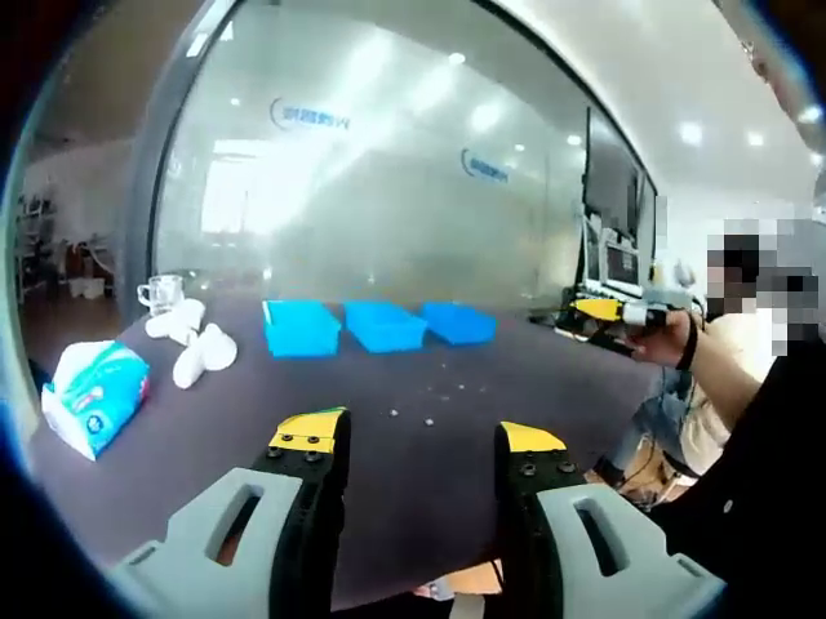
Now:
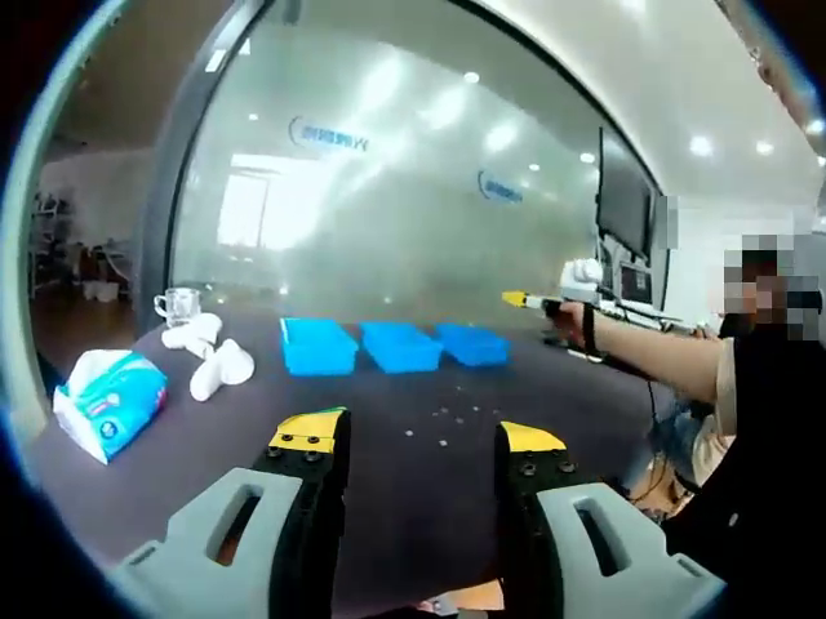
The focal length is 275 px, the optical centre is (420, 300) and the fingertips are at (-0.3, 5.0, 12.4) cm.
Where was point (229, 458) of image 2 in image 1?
[218, 448]
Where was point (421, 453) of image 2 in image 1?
[410, 437]
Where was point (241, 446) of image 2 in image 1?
[229, 434]
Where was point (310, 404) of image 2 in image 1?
[296, 389]
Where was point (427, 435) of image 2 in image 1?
[412, 414]
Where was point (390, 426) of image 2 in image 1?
[374, 406]
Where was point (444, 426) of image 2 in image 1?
[430, 404]
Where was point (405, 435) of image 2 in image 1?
[390, 415]
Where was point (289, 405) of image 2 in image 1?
[275, 390]
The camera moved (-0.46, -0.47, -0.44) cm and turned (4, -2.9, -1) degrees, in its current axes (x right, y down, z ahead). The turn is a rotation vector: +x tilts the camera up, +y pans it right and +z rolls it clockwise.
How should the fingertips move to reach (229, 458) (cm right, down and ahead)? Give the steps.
Match in image 1: (218, 448)
Lens distortion: too large to triangulate
Depth by eye: about 17.7 cm
Right of the camera: about -17.9 cm
Down from the camera: about 14.8 cm
From the fingertips = (right, down, depth) - fingertips = (-17.9, 14.8, 17.7) - (-0.3, 5.0, 12.4) = (-17.6, 9.8, 5.3) cm
Would the fingertips close on that exact spot? no
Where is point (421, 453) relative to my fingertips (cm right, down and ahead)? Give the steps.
Match in image 1: (410, 437)
Lens distortion: too large to triangulate
Depth by eye: about 26.2 cm
Right of the camera: about 0.1 cm
Down from the camera: about 16.4 cm
From the fingertips = (right, down, depth) - fingertips = (0.1, 16.4, 26.2) - (-0.3, 5.0, 12.4) = (0.4, 11.4, 13.8) cm
Would the fingertips close on that exact spot? no
